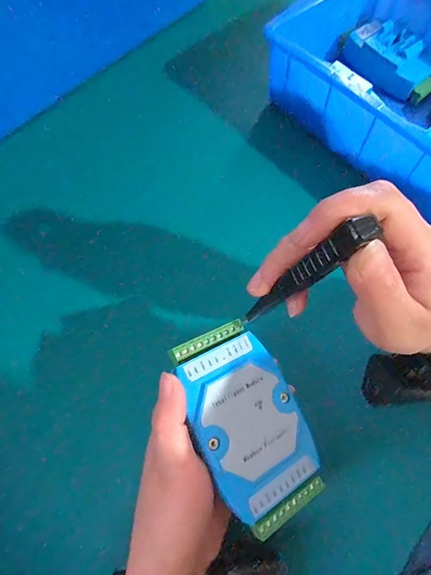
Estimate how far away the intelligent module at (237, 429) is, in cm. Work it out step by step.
Opposite edges: (200, 335), (291, 518)
Real size ≈ 13.5 cm
Apparent size = √((291 − 200)² + (518 − 335)²) = 204 px
Focal length ≈ 350 px
Distance from the camera = focal length × real size / apparent size = 350 × 13.5 / 204 = 23.2 cm
